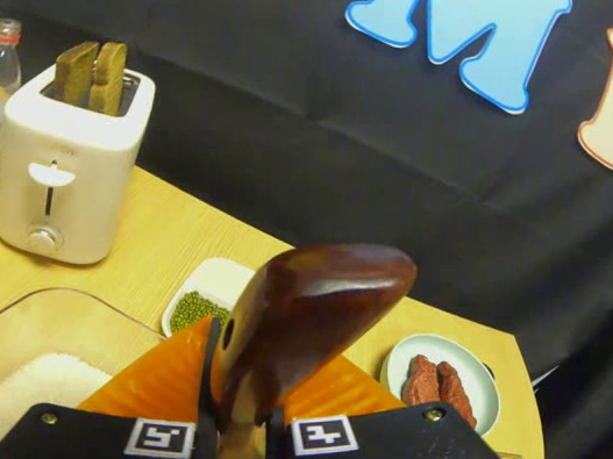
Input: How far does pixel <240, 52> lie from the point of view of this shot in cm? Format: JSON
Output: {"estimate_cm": 47.4}
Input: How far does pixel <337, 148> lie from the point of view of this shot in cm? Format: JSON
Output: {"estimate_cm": 56.4}
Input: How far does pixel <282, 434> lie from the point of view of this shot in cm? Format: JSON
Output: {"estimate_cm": 8.1}
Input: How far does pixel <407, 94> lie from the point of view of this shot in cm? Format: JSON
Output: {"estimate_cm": 52.2}
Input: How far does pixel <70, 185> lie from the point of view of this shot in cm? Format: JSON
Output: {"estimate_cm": 24.5}
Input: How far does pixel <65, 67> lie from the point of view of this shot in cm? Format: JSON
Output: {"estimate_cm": 24.2}
